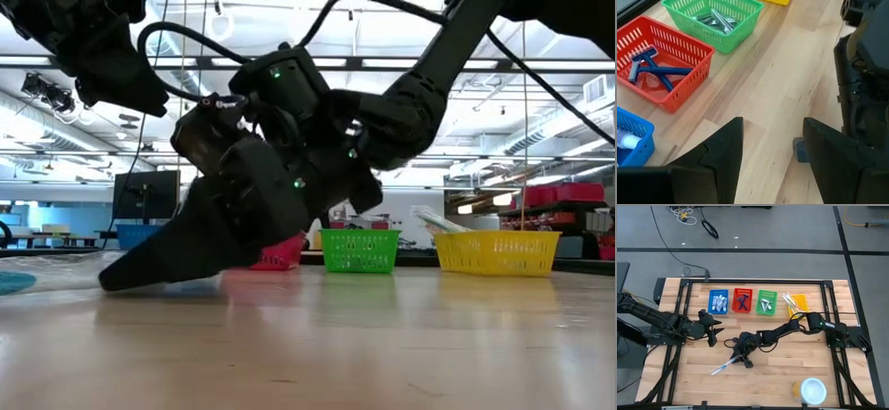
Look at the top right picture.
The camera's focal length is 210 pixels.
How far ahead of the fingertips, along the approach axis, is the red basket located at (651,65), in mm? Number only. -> 226
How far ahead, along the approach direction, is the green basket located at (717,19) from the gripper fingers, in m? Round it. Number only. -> 0.33
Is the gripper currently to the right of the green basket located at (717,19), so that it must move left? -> yes
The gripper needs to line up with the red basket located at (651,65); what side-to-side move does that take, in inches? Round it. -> left 7
